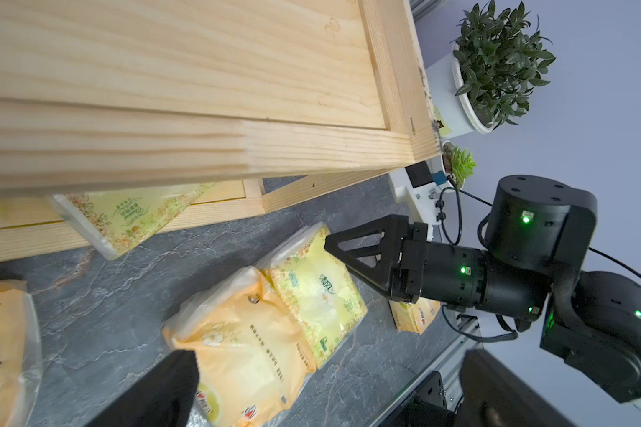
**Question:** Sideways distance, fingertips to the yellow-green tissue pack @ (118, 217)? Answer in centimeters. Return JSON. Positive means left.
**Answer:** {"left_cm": 14.4}

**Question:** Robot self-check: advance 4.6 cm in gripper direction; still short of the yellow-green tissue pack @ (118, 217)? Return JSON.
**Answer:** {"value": true}

